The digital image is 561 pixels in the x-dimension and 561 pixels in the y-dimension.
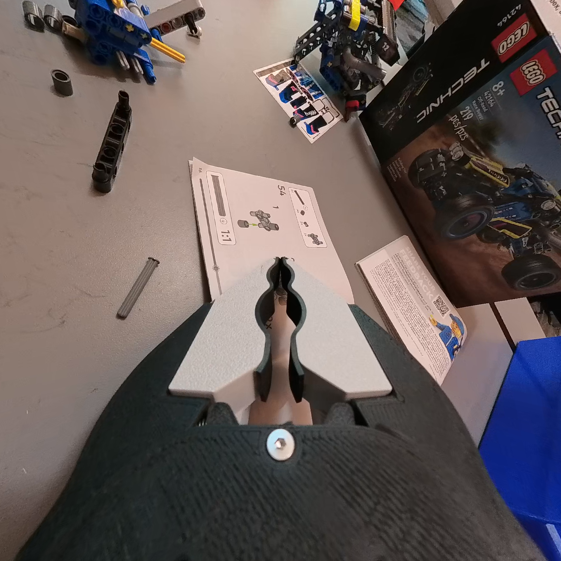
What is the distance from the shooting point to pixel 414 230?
0.921 feet

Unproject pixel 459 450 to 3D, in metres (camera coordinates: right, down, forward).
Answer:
(0.040, 0.038, 0.052)

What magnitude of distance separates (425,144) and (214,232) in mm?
237

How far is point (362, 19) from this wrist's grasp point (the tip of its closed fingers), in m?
0.238

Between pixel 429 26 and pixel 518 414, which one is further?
pixel 429 26

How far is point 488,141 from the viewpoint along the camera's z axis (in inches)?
8.10

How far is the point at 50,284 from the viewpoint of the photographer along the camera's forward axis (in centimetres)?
10.1

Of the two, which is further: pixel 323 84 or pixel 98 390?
pixel 323 84

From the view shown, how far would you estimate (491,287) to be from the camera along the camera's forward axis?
0.243m

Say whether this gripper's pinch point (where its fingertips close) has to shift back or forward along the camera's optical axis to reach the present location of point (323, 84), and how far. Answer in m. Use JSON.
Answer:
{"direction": "forward", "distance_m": 0.115}

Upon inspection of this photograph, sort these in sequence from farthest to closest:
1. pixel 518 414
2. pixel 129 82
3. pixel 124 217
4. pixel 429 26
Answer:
pixel 429 26 > pixel 518 414 > pixel 129 82 > pixel 124 217

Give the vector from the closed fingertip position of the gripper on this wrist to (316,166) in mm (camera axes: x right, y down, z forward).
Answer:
(33, -92, 67)

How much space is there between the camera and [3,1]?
0.395ft

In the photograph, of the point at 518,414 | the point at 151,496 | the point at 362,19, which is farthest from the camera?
the point at 518,414

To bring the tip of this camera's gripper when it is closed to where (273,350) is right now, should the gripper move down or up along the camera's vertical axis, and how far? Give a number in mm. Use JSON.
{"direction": "down", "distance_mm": 57}

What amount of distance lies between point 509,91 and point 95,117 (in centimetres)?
29.6

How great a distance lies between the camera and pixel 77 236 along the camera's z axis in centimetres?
11.0

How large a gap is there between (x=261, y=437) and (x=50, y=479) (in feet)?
0.312

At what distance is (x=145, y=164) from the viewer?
136 millimetres

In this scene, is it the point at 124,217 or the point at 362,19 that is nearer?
the point at 124,217

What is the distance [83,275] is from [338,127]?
273 millimetres

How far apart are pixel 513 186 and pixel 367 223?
0.402ft

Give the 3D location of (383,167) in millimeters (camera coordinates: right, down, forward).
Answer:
(121, -132, 276)

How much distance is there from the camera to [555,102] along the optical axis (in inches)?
6.84

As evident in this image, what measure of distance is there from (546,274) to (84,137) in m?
0.358

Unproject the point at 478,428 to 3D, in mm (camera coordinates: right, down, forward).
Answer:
(200, 150, 237)

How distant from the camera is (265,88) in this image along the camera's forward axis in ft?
0.697
